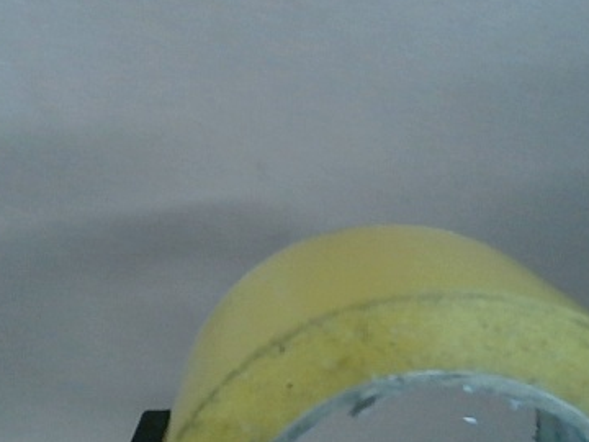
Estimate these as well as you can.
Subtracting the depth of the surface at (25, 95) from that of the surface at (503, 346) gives -6 inches.
